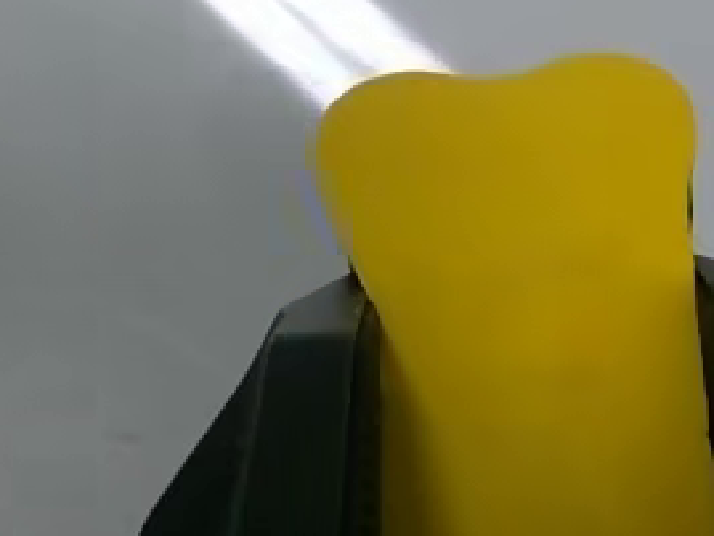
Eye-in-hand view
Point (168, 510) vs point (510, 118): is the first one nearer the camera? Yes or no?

yes

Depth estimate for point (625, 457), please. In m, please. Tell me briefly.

0.083 m.

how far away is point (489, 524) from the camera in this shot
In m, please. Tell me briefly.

Roughly 0.083 m.

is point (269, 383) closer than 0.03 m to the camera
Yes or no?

no

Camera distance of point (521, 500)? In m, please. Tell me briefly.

0.083 m from the camera.

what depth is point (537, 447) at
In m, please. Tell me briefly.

Estimated at 0.084 m.

